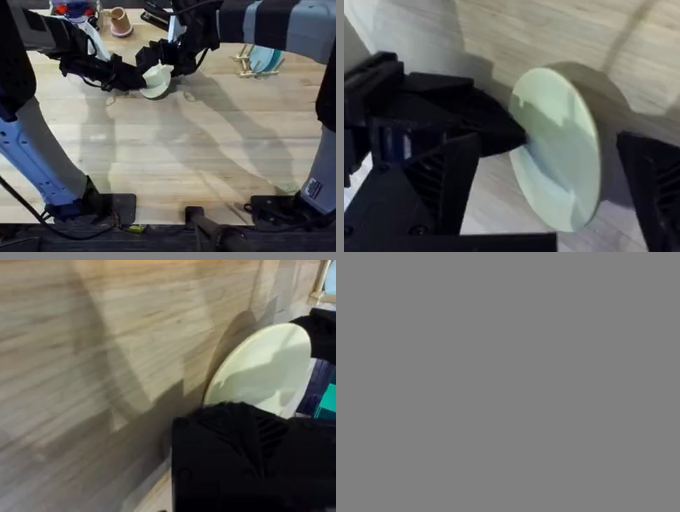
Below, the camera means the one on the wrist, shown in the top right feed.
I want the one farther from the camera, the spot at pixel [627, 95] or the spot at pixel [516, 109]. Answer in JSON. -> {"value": "spot at pixel [516, 109]"}
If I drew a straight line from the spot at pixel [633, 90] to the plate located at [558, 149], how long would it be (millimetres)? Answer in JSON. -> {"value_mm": 63}
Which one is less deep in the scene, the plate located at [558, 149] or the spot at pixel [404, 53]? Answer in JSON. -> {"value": "plate located at [558, 149]"}
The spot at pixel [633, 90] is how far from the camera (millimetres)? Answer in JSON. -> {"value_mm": 196}
